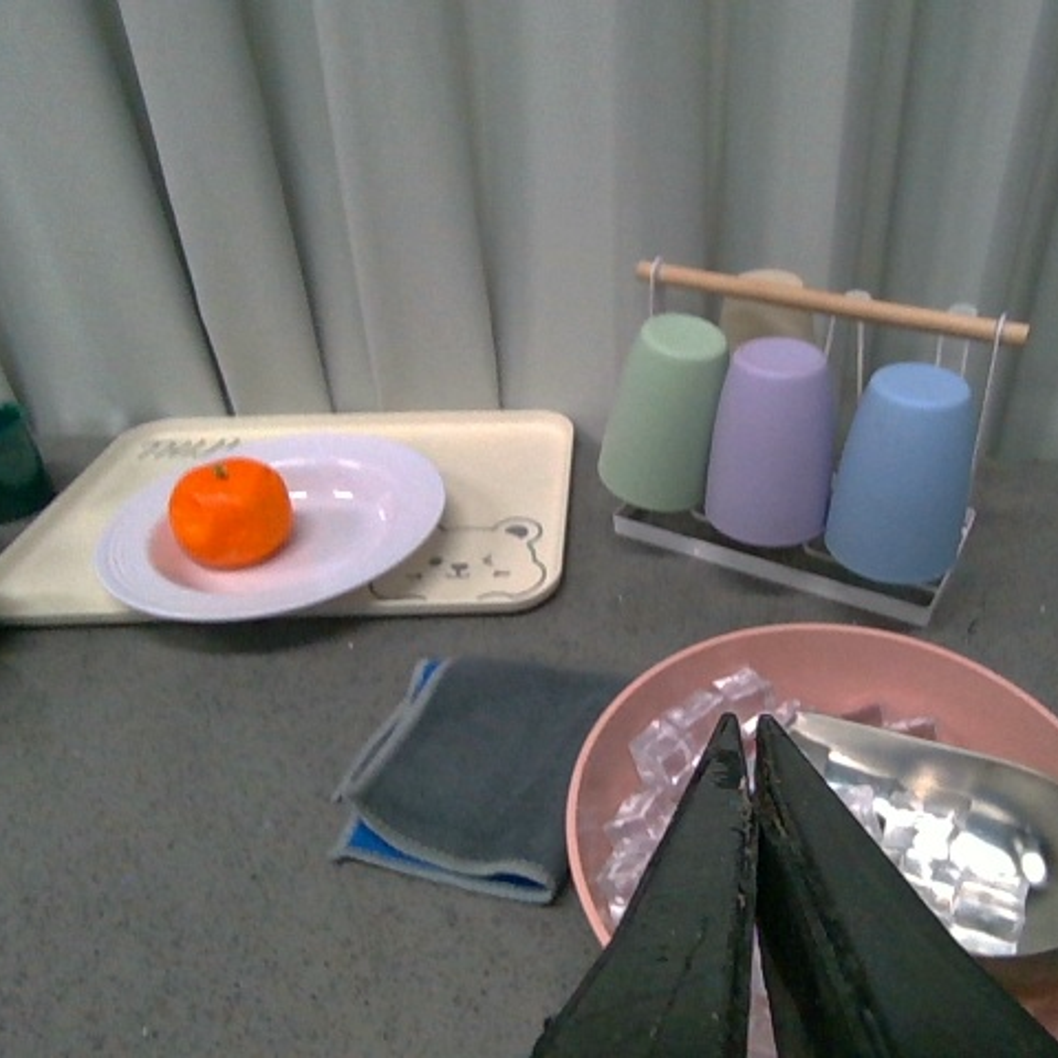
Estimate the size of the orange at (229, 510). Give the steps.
Physical span ≈ 7.1 cm
Edges: (219, 461), (241, 564)
Span in the image = √((241 − 219)² + (564 − 461)²) = 105 px
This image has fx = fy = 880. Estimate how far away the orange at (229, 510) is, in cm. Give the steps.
Distance = focal length × physical span / span in the image = 880 × 7.1 / 105 = 59.5 cm
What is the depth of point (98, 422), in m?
0.777
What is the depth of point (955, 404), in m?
0.452
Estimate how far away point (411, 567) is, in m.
0.602
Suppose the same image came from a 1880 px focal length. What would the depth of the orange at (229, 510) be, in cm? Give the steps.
Distance = focal length × physical span / span in the image = 1880 × 7.1 / 105 = 127.1 cm
